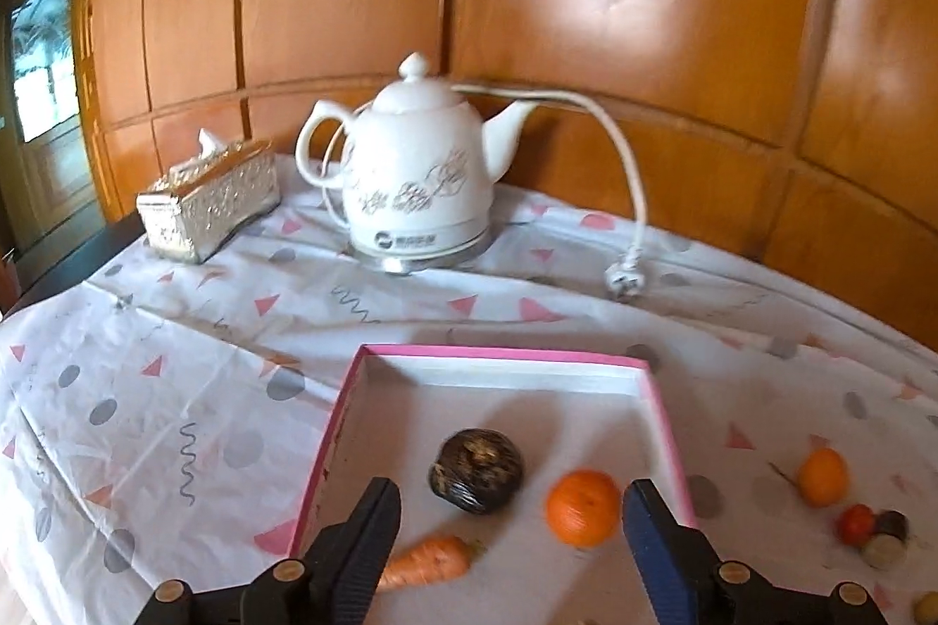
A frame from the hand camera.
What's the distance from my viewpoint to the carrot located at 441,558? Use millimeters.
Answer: roughly 180 millimeters
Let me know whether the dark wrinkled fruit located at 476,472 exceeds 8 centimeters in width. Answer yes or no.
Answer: no
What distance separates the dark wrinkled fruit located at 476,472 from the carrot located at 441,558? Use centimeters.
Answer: roughly 5 centimeters
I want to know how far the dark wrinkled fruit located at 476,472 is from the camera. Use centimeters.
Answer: roughly 21 centimeters
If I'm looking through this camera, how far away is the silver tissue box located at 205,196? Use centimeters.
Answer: roughly 37 centimeters
